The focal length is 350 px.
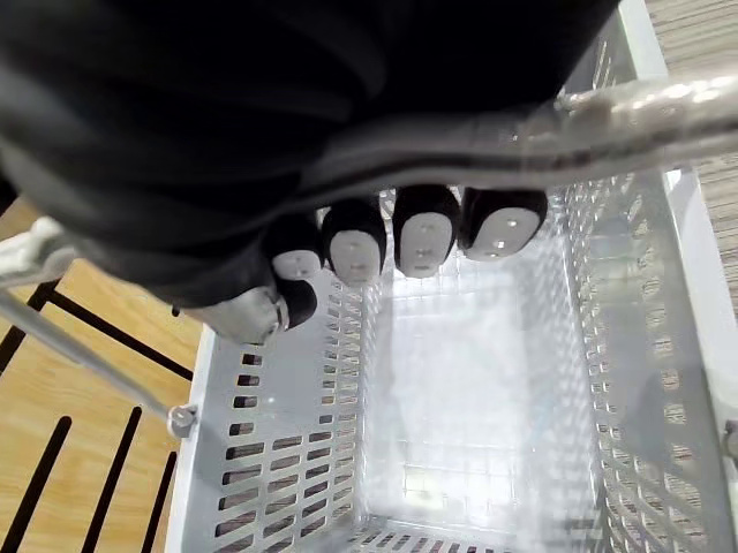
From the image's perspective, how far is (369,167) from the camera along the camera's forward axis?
7.2cm

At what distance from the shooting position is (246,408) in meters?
0.24

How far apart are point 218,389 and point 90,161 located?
19.2cm

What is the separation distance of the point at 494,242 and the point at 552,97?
0.04 meters

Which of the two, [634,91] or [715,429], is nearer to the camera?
[634,91]

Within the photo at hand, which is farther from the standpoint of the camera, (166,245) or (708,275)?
(708,275)

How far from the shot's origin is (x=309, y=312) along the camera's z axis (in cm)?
12.1

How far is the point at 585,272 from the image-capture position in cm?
26.6

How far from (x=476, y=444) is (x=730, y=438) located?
23.3cm

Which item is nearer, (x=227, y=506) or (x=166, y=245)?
(x=166, y=245)

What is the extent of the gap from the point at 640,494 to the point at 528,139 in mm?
218

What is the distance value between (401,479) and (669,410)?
0.801ft

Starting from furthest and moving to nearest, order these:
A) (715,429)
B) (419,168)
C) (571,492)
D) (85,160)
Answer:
(571,492) > (715,429) > (419,168) > (85,160)

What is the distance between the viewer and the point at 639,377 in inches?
6.82

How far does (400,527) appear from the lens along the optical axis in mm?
314

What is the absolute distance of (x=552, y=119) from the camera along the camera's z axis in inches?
2.58

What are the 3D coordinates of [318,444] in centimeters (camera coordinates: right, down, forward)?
(-3.5, 13.3, 29.9)

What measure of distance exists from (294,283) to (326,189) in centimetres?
3.8

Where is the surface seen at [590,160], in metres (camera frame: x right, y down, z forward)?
(0.043, -0.024, 0.065)

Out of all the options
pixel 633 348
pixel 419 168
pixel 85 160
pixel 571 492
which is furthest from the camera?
pixel 571 492

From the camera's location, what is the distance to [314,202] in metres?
0.08

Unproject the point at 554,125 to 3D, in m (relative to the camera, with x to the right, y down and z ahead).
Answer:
(0.037, -0.031, 0.066)

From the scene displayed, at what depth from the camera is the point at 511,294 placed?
0.34m
